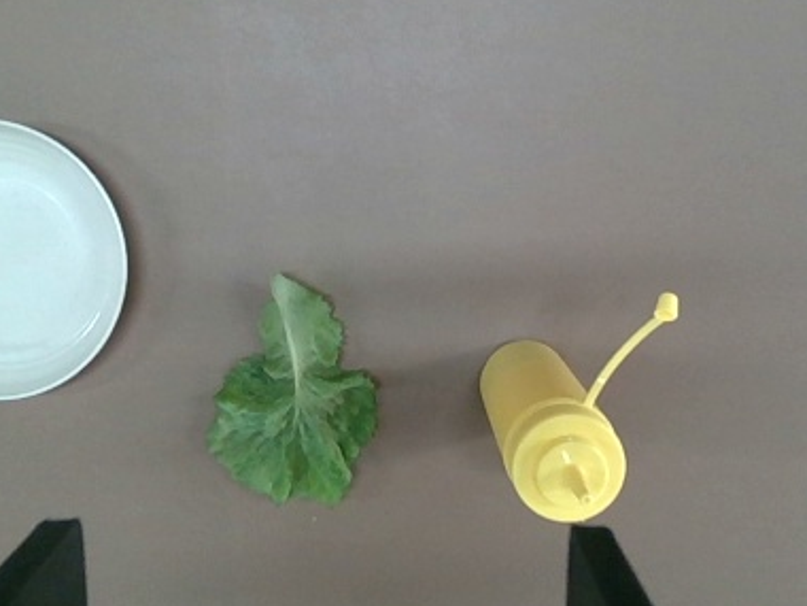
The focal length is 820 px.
Does nudging the yellow squeeze bottle at (x=551, y=451) toward the left edge of the picture mean closing in on the lettuce leaf sideways?
Answer:
Yes.
Using clock directions with 12 straight ahead, is the yellow squeeze bottle at (x=551, y=451) nearer 9 o'clock or 3 o'clock for someone in front of the camera facing it?
Answer:
9 o'clock.
